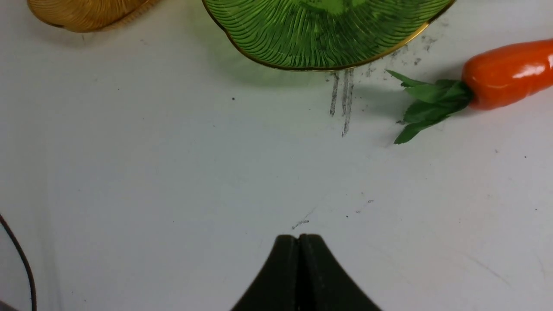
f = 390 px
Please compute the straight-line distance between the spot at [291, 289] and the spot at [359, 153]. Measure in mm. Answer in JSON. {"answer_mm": 266}
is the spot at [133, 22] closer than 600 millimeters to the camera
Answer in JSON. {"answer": true}
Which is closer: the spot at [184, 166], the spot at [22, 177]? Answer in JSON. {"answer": "spot at [184, 166]"}
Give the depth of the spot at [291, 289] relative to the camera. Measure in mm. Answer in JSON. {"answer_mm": 85}
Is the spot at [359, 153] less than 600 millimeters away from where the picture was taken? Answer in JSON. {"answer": true}
